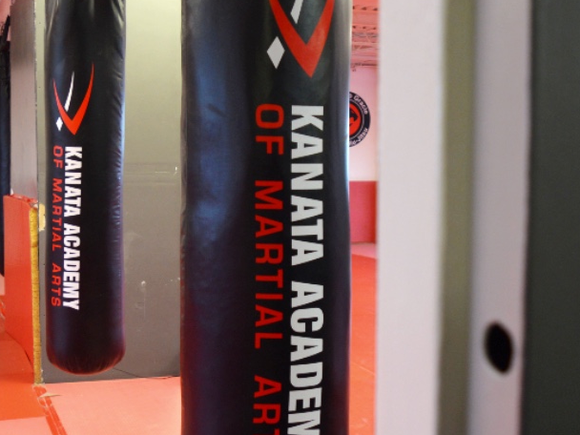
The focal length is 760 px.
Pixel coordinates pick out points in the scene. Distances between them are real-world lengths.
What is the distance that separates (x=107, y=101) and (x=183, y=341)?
179cm

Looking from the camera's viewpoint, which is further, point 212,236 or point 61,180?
point 61,180

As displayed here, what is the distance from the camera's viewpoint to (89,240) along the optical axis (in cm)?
316

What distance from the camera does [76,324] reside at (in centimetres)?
312

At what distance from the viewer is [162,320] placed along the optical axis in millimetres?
5031

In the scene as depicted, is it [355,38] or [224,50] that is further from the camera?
[355,38]

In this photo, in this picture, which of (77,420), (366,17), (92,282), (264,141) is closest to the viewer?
(264,141)

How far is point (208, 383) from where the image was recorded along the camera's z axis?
4.91 ft

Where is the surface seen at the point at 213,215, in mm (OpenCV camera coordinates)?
(-149, -5, 1459)

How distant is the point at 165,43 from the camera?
4916mm

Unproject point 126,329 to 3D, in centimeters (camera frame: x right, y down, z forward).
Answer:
(-108, 74, 497)

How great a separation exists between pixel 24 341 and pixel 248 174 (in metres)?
4.85

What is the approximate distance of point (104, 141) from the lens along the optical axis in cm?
317

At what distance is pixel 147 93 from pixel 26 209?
3.78 ft

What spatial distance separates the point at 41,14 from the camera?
4.79m

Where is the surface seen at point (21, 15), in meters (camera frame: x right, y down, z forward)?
(-2.00, -1.51, 5.59)

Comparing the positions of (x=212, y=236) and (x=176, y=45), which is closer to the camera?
(x=212, y=236)

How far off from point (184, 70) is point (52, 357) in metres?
2.04

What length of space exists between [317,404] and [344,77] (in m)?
0.65

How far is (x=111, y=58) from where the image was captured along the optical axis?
123 inches

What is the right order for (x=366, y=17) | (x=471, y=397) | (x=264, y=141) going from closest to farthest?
(x=471, y=397) < (x=264, y=141) < (x=366, y=17)

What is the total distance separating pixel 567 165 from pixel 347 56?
1135mm

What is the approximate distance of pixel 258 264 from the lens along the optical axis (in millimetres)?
1423
